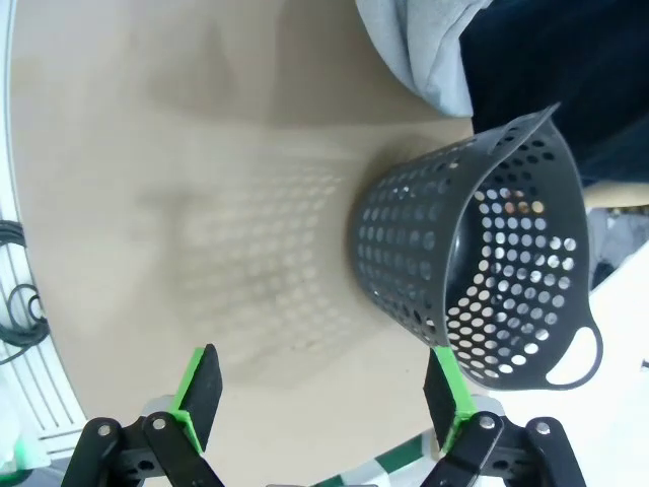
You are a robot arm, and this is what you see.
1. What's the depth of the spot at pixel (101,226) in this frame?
It's roughly 12.6 in from the lens.
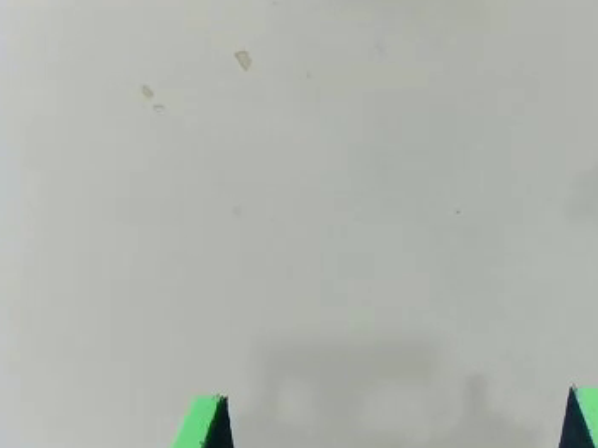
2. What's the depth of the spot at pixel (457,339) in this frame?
It's roughly 10.7 in from the lens.
